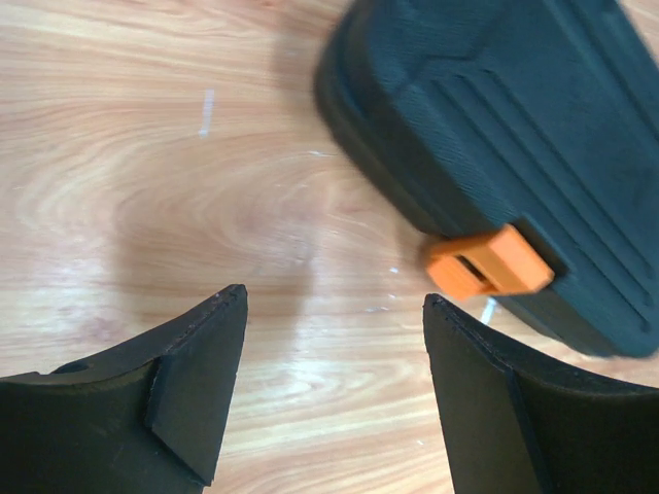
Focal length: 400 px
I'd like the distance from the camera to the orange latch.
Answer: 18.3 cm
How far ahead of the fingertips, along the approach axis, is the tool case at column 499, row 117?
Answer: 6.6 cm
Side offset from my fingertips to the tool case at column 499, row 117?
Answer: 6.6 cm to the right
Horizontal alignment with the orange latch requires moving which way, left or right?
Answer: Right
